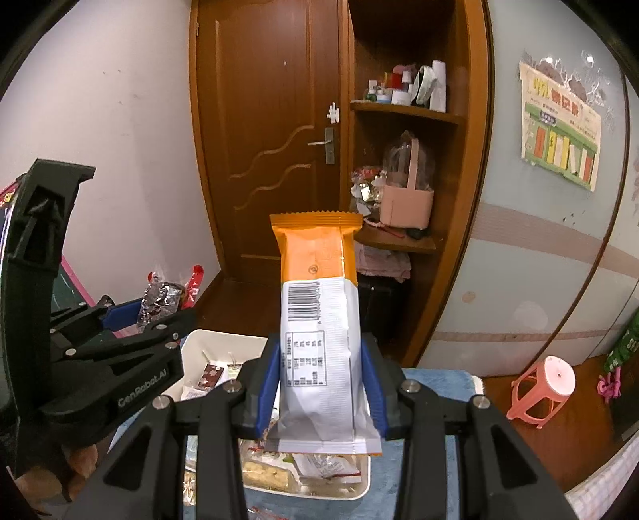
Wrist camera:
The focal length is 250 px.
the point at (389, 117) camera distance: 37 inches
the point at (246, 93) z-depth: 39 inches
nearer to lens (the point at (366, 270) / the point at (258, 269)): The point at (366, 270)
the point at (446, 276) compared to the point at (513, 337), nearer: The point at (446, 276)
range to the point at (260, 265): 64 inches
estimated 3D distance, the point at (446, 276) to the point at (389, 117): 31 inches
